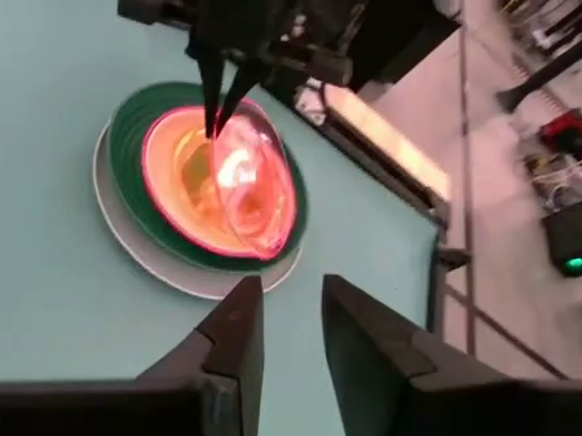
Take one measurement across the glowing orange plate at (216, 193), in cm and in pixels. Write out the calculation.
Physical span: about 19.4 cm
Edges: (143, 146), (292, 224)
Span in the image = sqrt((292 - 143)^2 + (224 - 146)^2) = 168 px
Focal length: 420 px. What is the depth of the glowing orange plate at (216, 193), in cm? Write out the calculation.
Distance = focal length * physical span / span in the image = 420 * 19.4 / 168 = 48.5 cm
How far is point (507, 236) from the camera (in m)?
2.871
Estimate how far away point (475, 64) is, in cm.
428.2
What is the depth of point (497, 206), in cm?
300.4
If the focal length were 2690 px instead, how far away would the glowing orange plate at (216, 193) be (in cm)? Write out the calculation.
Distance = focal length * physical span / span in the image = 2690 * 19.4 / 168 = 310.6 cm
